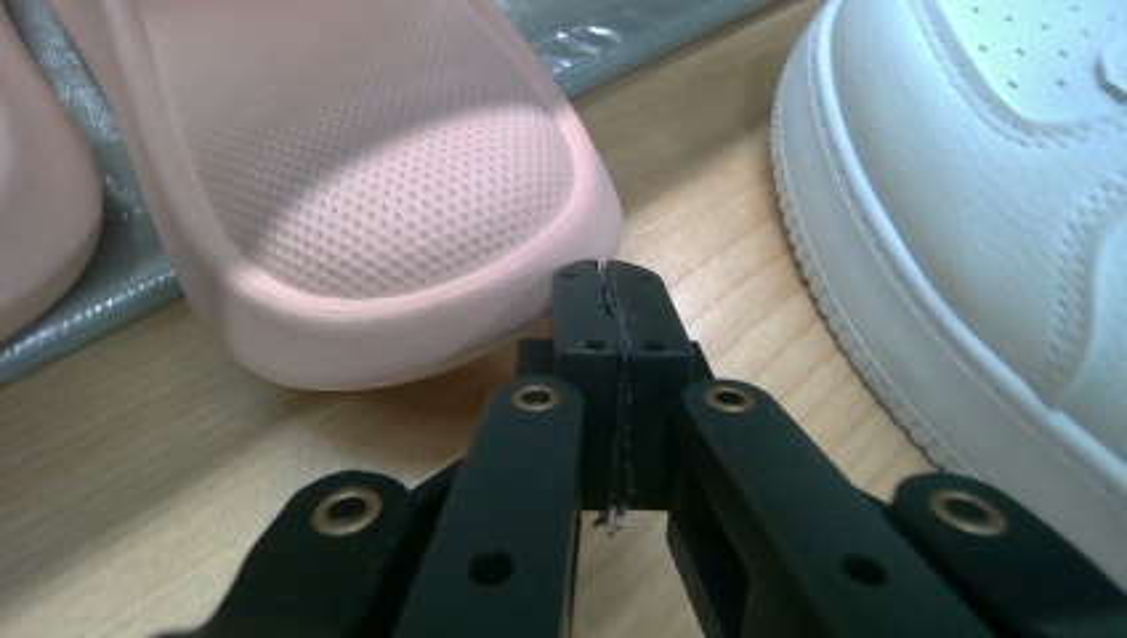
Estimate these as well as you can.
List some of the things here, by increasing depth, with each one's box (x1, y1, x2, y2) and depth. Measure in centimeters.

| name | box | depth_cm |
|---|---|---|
| pink slipper | [53, 0, 622, 388] | 10.2 |
| pink slipper | [0, 8, 101, 340] | 11.5 |
| white sneaker | [773, 0, 1127, 585] | 11.8 |
| gray plastic strip | [0, 0, 771, 385] | 19.1 |

